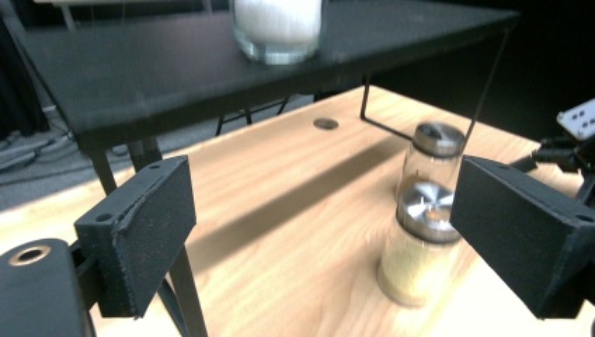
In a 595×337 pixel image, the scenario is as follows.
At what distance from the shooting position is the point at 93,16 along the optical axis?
1477 mm

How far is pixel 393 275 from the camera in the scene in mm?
263

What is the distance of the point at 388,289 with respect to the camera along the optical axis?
0.880ft

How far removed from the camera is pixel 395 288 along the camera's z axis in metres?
0.264

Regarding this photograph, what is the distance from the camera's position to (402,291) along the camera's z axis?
0.854 feet

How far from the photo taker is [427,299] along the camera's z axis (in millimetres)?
262

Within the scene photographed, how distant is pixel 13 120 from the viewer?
145.1cm

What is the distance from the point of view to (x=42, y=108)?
153.8 cm
